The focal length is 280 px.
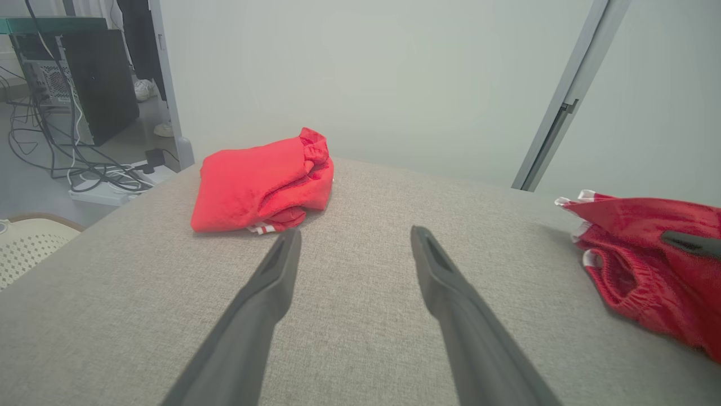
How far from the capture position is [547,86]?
2.052 ft

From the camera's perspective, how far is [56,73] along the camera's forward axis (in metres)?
1.032

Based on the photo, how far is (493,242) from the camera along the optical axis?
0.304 metres

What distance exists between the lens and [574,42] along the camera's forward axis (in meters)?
0.577

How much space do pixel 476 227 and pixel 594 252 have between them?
0.116 meters

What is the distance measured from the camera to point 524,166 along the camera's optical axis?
729 millimetres

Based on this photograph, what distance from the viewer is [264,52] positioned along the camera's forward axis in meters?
0.658

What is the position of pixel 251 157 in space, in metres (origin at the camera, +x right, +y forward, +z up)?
(-0.120, 0.313, 0.046)

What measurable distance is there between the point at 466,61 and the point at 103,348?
731 millimetres

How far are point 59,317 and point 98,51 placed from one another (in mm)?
1581

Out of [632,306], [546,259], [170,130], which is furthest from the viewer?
[170,130]

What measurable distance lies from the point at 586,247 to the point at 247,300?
0.363 metres

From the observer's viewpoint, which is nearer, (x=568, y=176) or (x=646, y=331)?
(x=646, y=331)

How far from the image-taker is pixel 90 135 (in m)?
1.201

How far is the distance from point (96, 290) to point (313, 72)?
600mm

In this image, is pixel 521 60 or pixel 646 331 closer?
pixel 646 331

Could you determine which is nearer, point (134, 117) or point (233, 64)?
point (233, 64)

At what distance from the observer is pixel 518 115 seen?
0.665 m

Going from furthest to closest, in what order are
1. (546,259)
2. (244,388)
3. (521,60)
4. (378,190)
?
1. (521,60)
2. (378,190)
3. (546,259)
4. (244,388)

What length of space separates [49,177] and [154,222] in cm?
118.9

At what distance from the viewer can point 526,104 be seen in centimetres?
65.0

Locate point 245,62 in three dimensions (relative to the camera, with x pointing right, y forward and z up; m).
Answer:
(-0.275, 0.674, 0.333)

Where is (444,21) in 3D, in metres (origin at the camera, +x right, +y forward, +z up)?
(0.184, 0.587, 0.381)
